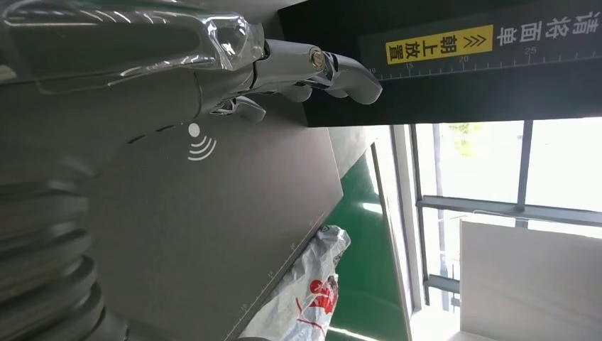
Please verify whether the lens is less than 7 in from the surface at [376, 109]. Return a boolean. false
